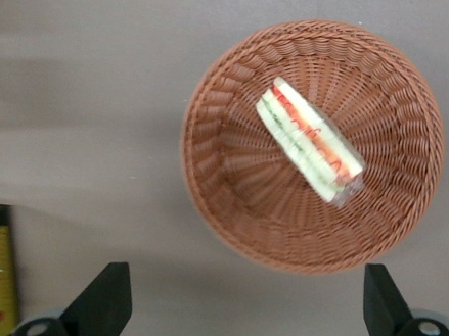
### If I add a logo on one half, which half keeps it off the sandwich, right or left?
Left

### Would the gripper need to open wider for the sandwich than for the basket near x=247, y=198?
No

### If a camera held a short fixed distance away must tile images to capture a whole object, which of the sandwich or the basket near x=247, y=198 would need more tiles?
The basket

